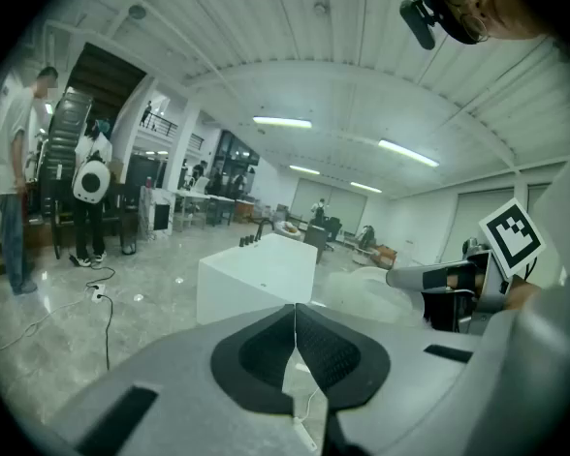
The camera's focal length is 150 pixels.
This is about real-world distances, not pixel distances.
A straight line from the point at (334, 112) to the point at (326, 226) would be 3.01 metres long.
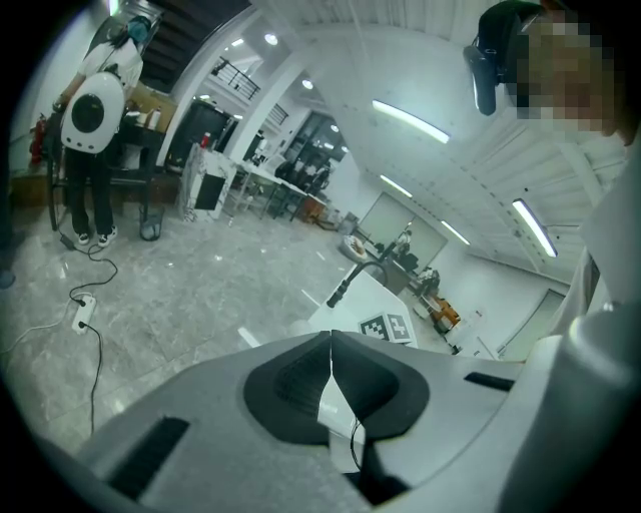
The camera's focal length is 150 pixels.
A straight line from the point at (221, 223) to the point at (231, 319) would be 1.42 metres long.
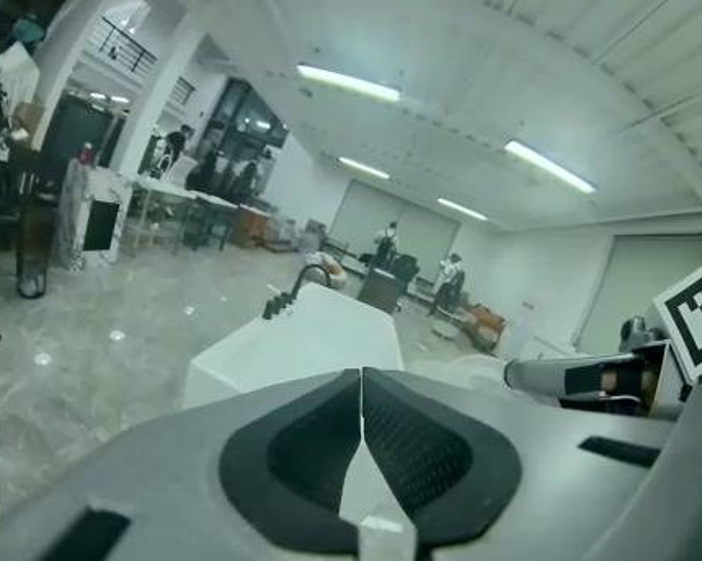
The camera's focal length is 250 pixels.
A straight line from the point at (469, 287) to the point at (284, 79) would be 5.53 metres long.
